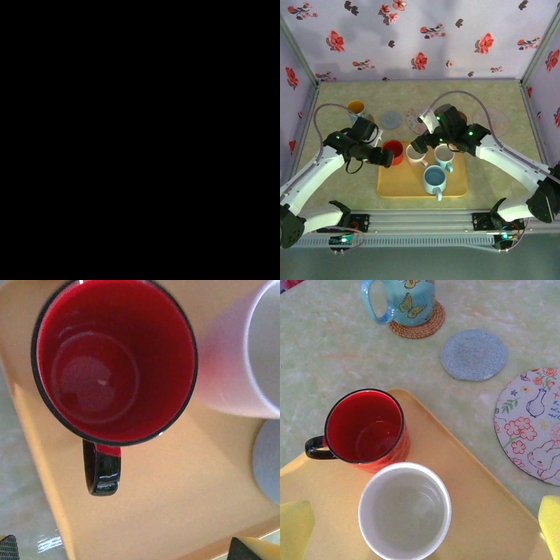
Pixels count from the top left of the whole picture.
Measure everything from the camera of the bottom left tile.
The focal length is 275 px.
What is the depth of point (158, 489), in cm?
24.6
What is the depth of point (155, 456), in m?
0.242
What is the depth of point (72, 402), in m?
0.211
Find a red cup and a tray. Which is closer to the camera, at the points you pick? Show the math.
Red cup: at (115, 356), depth ≈ 21.3 cm
Tray: at (174, 510), depth ≈ 25.2 cm
Compare the depths: 21.3 < 25.2
Closer to the camera: red cup
